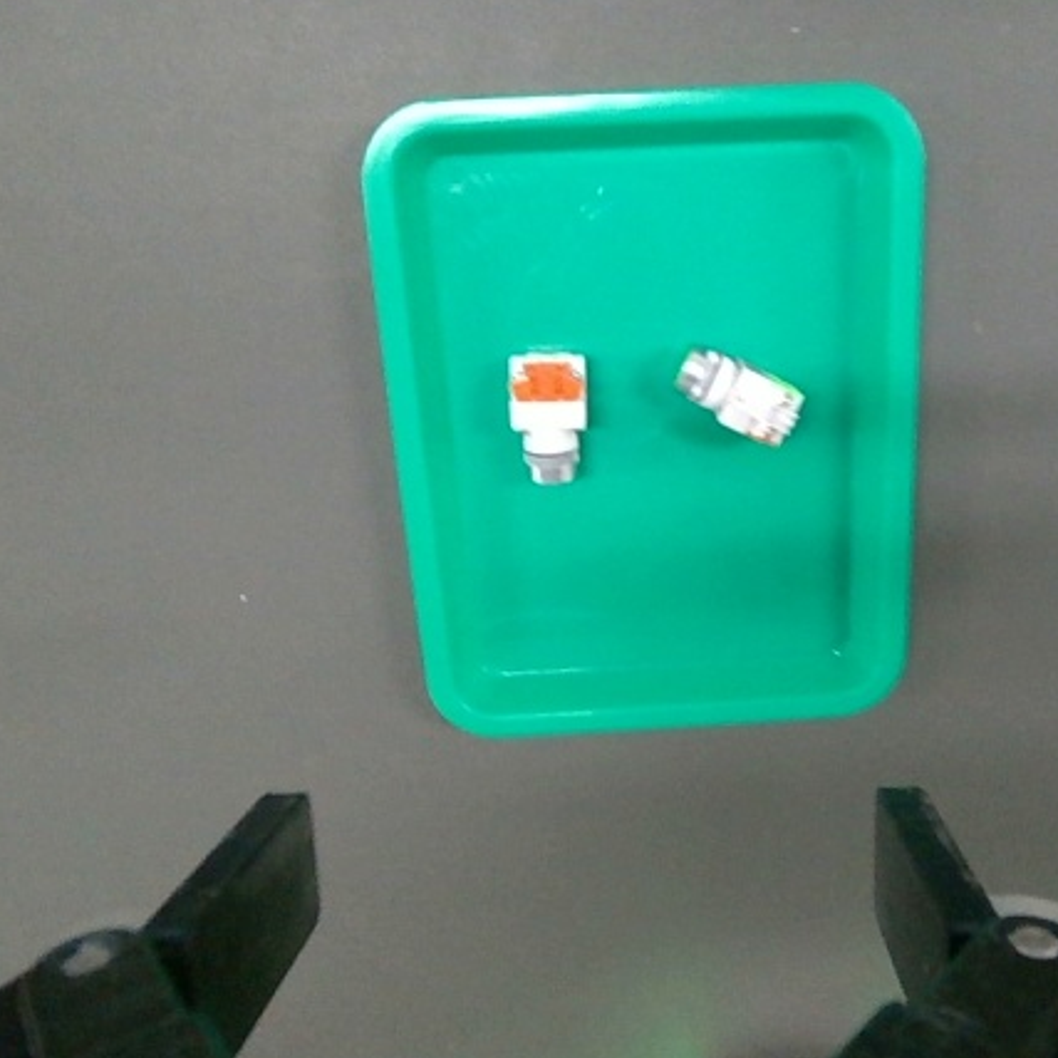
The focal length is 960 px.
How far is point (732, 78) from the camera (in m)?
0.47
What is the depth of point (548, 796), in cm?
58.1
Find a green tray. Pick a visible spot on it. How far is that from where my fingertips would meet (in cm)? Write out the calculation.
Where the fingertips would meet: pixel (598, 854), depth ≈ 16.4 cm
Green tray: pixel (714, 578), depth ≈ 54.3 cm
Forward = object depth − fingertip depth = 54.3 − 16.4 = 37.9 cm
Right of the fingertips ≈ 4.2 cm
Down from the fingertips ≈ -1.3 cm
Straight-line distance = √(forward² + right² + down²) = √(37.9² + 4.2² + (-1.3)²) = 38.2 cm
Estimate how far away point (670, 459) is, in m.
0.52
